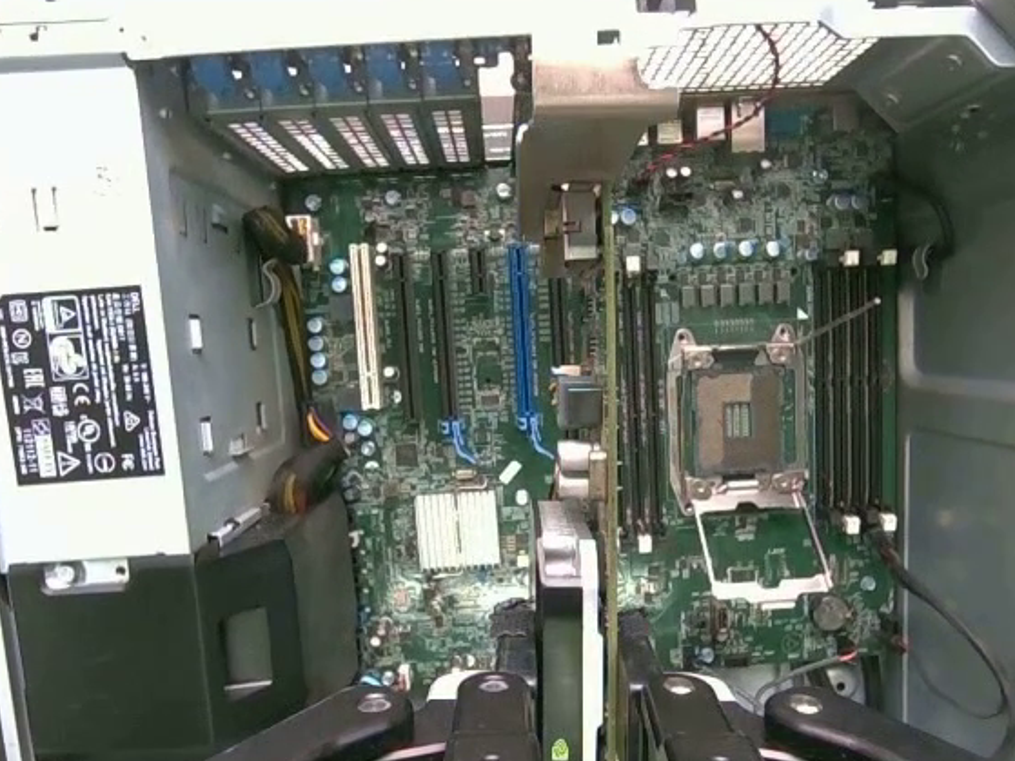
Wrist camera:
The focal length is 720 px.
Turning the picture a quarter turn clockwise, is the gpu then below or above the socket? -> Above.
If the gpu and the socket swapped places, would the gpu end up farther from the camera than it is now? -> Yes.
If I put my fingers on the right side of the gpu, from the camera's view, are they between the gpu and the socket? -> Yes.
If they were matching objects, which would take up more pixels in this wrist-camera shot, the socket or the gpu? -> The gpu.
